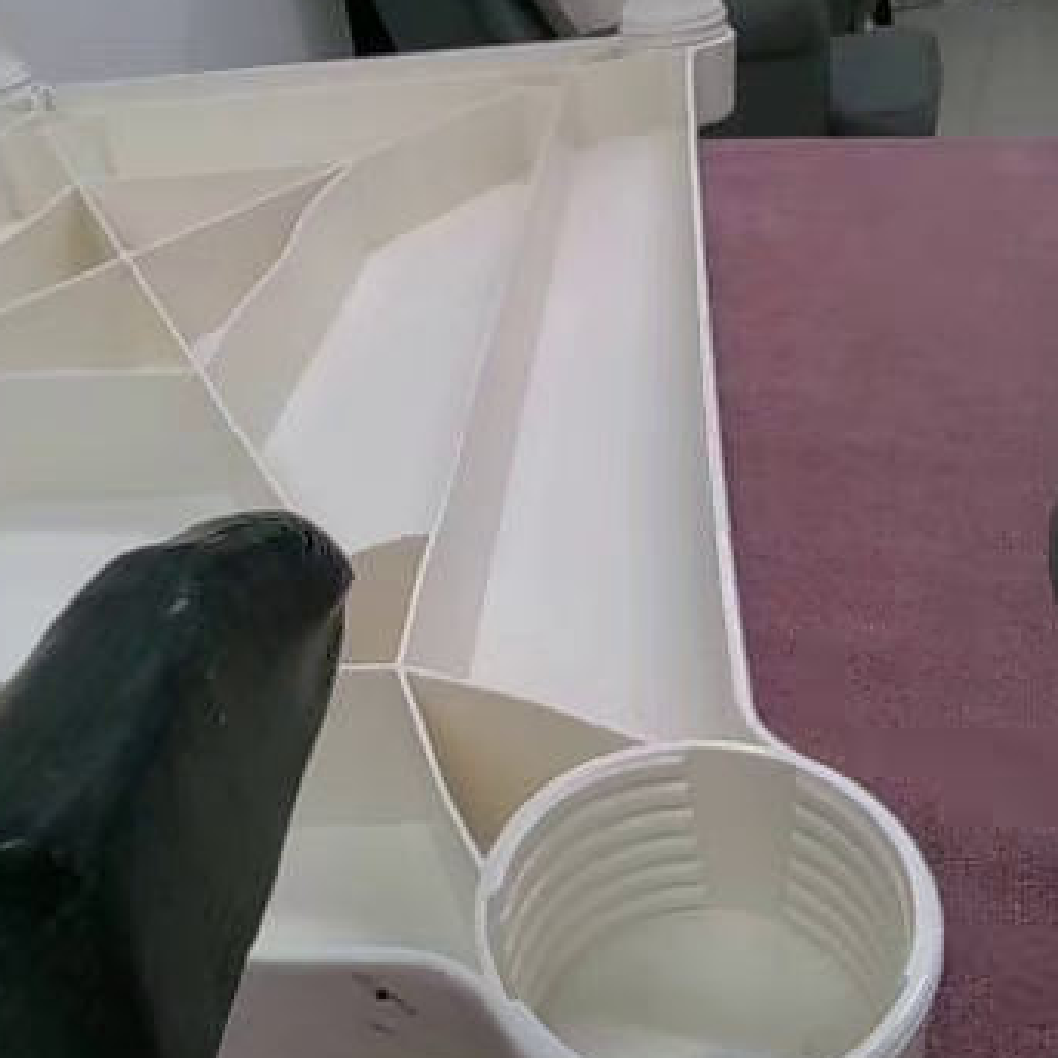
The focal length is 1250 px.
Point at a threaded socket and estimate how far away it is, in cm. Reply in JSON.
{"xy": [698, 899], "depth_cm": 16.7}
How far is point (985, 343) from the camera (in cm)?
35.4
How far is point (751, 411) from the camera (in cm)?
32.6
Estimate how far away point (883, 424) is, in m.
0.32
